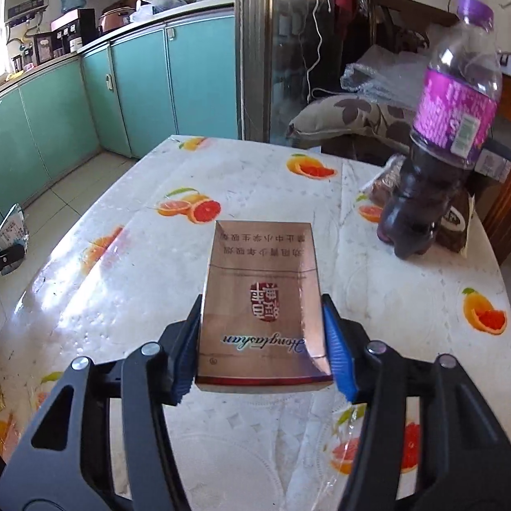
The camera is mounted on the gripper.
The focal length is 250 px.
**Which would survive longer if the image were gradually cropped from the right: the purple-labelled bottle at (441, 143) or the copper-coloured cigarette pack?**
the copper-coloured cigarette pack

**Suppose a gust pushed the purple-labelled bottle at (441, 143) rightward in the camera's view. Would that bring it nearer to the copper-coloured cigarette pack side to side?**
no

